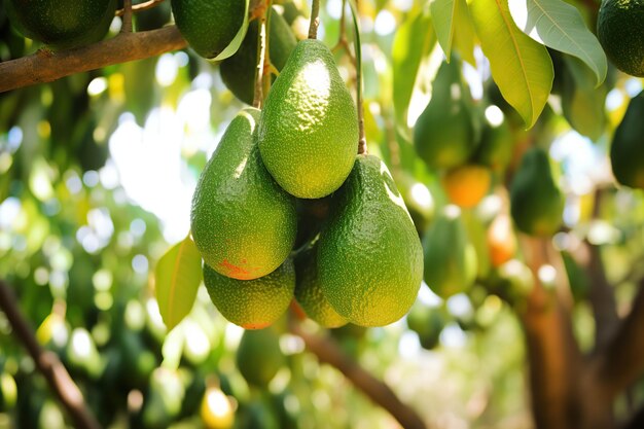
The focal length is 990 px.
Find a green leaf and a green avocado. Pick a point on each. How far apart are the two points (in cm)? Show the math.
Green leaf: at (409, 59), depth ≈ 90.3 cm
Green avocado: at (242, 208), depth ≈ 67.0 cm
Offset in the image plane ≈ 19.1 cm
Depth offset = 90.3 − 67.0 = 23.3 cm
Total distance = √(offset in the image plane² + depth offset²) = √(19.1² + 23.3²) = 30.1 cm
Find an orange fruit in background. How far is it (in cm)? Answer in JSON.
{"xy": [501, 240], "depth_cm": 143.5}
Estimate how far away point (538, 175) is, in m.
1.122
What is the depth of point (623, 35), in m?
0.708
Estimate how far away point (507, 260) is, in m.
1.419
